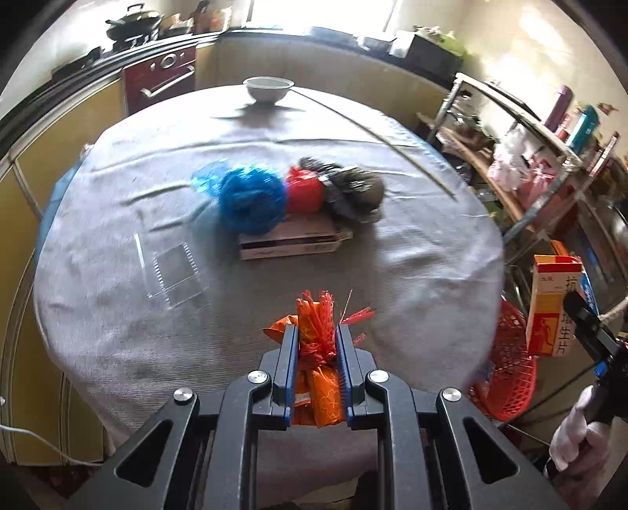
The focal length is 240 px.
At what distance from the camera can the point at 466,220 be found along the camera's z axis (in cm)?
38.5

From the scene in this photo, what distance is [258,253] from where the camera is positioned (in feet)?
0.77

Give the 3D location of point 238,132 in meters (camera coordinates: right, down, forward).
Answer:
(-0.137, -0.252, 0.378)

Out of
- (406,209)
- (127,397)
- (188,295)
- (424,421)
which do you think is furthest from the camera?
(406,209)

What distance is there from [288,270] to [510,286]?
2.574 ft

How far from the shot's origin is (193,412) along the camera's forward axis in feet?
0.20

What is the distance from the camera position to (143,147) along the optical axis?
1.031 feet

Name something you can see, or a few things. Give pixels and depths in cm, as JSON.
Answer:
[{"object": "blue bag", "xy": [251, 198], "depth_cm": 19.9}, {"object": "dark bag", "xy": [353, 188], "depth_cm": 23.2}, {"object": "white bowl", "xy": [268, 88], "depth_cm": 42.7}, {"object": "flat cardboard box", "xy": [293, 237], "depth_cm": 24.7}, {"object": "long thin stick", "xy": [377, 135], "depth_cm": 48.8}, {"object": "round table", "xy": [118, 275], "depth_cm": 19.5}]

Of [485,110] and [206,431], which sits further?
[485,110]

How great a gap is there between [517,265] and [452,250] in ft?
1.73

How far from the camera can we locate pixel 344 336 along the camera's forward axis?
107 mm

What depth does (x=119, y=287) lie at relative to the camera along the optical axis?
18.9cm

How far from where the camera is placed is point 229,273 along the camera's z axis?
22.8 centimetres

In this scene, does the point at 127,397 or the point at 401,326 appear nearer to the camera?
the point at 127,397

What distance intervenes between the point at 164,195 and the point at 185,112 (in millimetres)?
317

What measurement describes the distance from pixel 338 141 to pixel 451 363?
1.398ft

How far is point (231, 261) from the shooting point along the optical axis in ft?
0.77

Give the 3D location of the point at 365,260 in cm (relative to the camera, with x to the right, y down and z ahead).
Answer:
(5.9, -1.0, 27.3)
